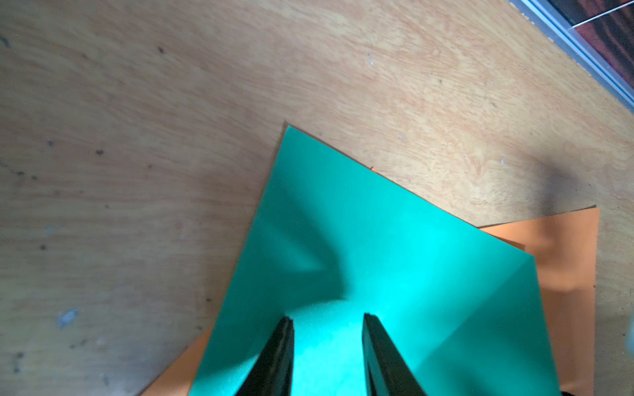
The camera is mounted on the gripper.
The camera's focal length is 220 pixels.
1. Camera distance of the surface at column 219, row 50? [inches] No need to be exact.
3
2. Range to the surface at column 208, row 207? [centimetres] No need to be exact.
9
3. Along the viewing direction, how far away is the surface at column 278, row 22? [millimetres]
95
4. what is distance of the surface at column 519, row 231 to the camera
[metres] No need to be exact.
0.16
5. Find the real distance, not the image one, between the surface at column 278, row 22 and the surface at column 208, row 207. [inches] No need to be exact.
3
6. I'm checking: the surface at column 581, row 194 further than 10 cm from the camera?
Yes
